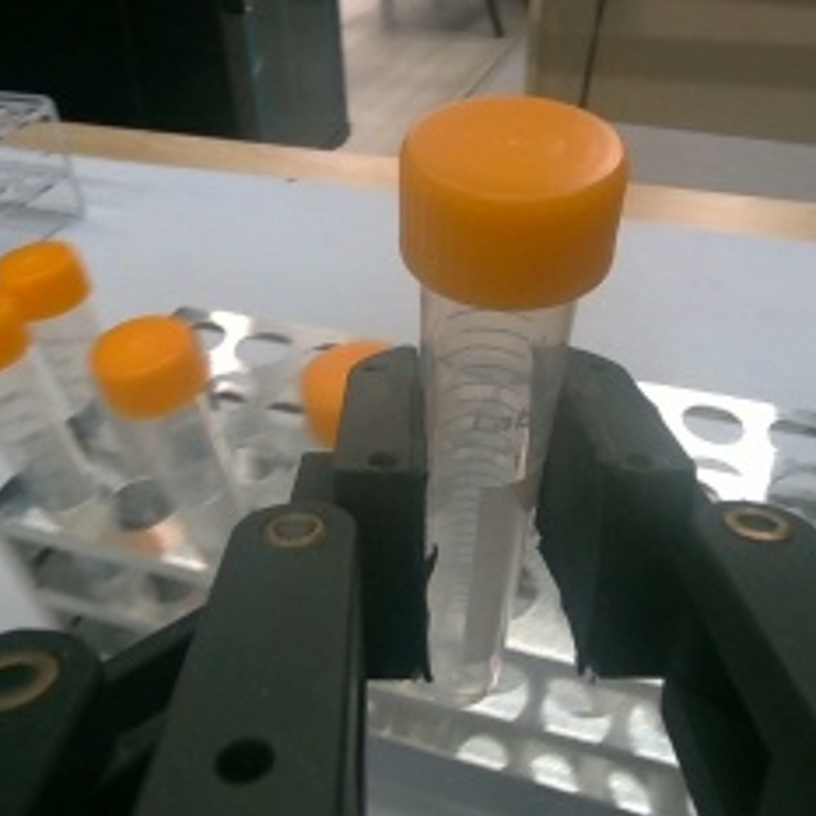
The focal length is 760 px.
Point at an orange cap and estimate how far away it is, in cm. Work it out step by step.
Location: (152, 369)
Endpoints: (104, 388), (195, 342)
Size in the image = √((195 − 104)² + (388 − 342)²) = 102 px
Real size ≈ 1.9 cm
Depth = focal length × real size ÷ size in the image = 760 × 1.9 ÷ 102 = 14.2 cm
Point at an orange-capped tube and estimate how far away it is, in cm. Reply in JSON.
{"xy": [474, 201], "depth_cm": 6.0}
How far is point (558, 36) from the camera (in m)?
1.467
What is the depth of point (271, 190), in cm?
50.6
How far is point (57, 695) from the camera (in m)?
0.056
